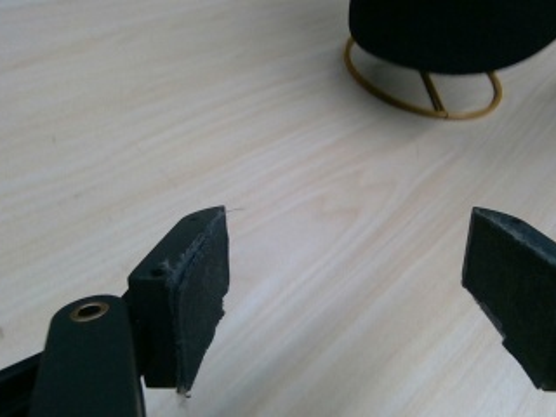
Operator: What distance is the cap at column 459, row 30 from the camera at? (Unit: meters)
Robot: 0.221 meters.
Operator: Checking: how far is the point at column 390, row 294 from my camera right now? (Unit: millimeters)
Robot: 205 millimeters.
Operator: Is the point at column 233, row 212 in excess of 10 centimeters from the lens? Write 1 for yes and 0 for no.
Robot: 1
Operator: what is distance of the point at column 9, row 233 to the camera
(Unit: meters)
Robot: 0.211 meters.
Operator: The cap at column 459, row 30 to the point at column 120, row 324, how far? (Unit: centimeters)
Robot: 24.5 centimeters.
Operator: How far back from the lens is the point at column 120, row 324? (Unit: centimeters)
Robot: 6.4 centimeters.
